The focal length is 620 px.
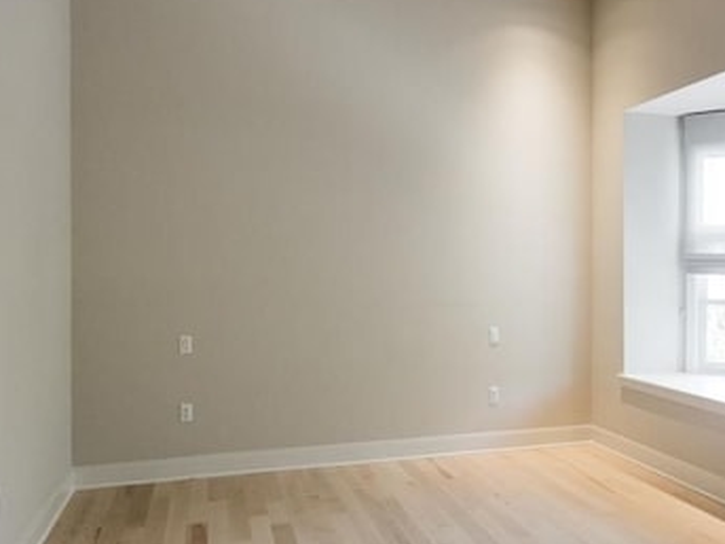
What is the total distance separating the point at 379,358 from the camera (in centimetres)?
426

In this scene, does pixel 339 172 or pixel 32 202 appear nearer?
pixel 32 202

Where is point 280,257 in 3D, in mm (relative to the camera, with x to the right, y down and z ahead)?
(-522, -94, 4131)

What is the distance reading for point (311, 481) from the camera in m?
3.87

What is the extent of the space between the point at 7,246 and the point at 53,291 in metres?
0.82

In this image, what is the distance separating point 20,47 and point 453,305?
113 inches

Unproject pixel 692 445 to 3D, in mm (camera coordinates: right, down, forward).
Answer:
(1996, 1048, 3550)

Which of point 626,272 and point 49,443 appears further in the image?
point 626,272

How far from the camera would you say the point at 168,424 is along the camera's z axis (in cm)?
398

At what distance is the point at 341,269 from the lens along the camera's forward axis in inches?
166

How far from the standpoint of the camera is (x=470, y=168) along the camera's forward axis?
441 cm

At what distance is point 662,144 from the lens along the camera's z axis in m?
4.29

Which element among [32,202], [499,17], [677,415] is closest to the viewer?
[32,202]

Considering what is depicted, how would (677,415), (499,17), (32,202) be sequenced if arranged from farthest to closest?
(499,17) > (677,415) > (32,202)

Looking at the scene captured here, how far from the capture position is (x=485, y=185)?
443 centimetres

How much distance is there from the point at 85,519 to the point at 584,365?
3.41 m

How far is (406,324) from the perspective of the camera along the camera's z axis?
4.31 metres

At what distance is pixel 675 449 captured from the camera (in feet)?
12.1

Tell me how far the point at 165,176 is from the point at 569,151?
2.86m

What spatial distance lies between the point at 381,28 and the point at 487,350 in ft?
7.76

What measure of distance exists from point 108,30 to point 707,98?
3.76 metres

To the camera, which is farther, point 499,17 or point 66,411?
point 499,17

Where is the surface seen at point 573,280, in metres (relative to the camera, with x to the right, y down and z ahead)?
(1.61, 0.07, 4.56)
